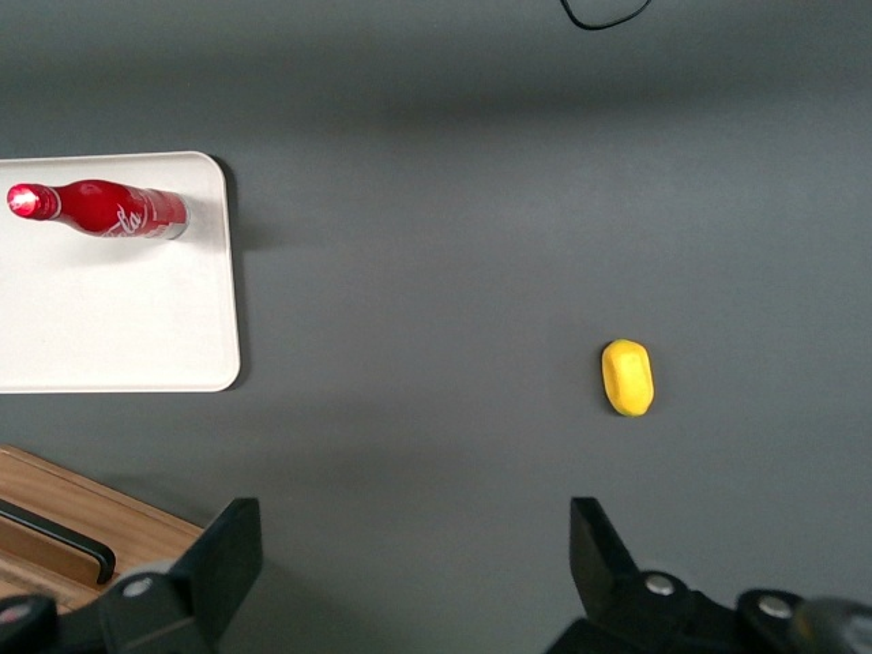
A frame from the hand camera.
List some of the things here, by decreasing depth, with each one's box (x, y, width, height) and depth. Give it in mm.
white tray: [0, 153, 240, 239]; 597 mm
wooden box: [0, 446, 202, 166]; 580 mm
yellow oval object: [602, 339, 52, 78]; 530 mm
red bottle: [7, 180, 181, 58]; 450 mm

